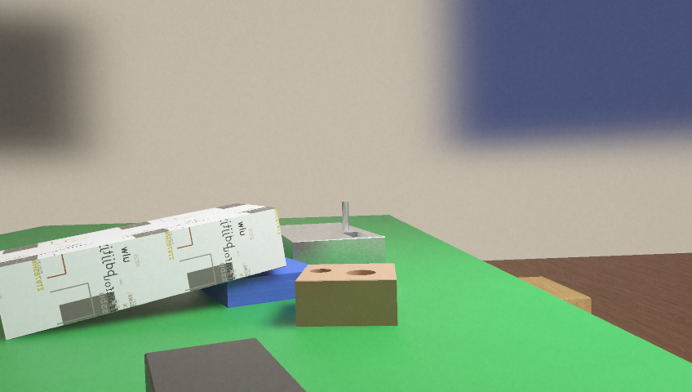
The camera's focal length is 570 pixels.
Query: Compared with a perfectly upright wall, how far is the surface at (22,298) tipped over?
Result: 0 degrees
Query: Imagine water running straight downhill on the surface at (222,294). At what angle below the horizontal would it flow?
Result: 90 degrees
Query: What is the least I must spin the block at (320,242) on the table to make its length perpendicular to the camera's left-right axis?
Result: 15 degrees
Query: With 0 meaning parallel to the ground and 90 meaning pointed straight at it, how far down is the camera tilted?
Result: 2 degrees
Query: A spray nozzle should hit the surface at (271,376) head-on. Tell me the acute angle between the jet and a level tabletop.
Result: 90 degrees
